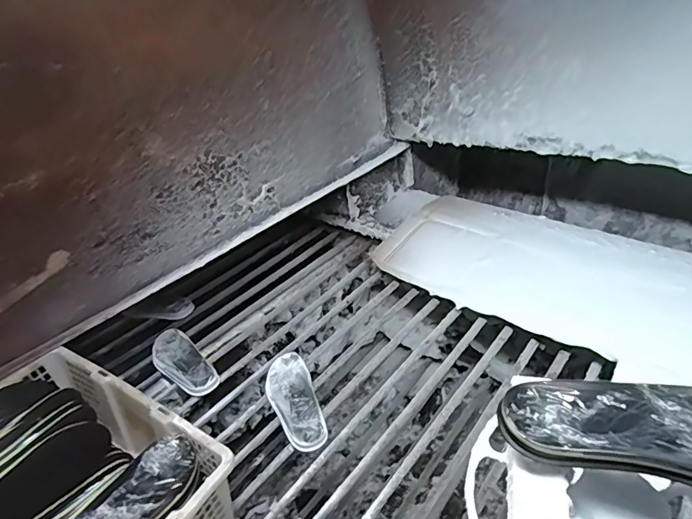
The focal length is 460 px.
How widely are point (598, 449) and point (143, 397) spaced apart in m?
0.64

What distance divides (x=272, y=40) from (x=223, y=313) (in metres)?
0.70

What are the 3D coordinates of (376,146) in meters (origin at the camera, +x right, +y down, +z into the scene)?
(0.099, -0.361, 1.476)

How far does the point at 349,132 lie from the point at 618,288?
2.684 ft

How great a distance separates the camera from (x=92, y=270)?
2.954 ft

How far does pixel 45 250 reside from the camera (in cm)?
83.2

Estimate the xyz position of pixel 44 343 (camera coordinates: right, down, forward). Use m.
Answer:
(-0.558, 0.155, 0.856)

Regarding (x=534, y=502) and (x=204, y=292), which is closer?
(x=534, y=502)

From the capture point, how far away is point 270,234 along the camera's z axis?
5.101 ft

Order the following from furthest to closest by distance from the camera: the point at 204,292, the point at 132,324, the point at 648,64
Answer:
the point at 204,292
the point at 132,324
the point at 648,64

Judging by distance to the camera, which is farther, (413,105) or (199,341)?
(413,105)

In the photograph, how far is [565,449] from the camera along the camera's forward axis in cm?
35.9

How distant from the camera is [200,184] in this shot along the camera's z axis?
1.04m

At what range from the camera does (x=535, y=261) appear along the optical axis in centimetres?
117.4

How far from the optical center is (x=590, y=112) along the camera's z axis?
113.3 centimetres

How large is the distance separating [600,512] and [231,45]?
1032 mm

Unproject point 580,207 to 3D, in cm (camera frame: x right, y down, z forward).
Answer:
(87.0, -19.4, 171.5)

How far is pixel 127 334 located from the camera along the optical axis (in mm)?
1205

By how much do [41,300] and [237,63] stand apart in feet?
2.06

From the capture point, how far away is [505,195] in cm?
187.5

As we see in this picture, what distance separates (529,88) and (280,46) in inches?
24.98

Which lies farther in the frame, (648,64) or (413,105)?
(413,105)

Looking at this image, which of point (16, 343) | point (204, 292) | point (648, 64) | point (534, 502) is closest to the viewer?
point (534, 502)
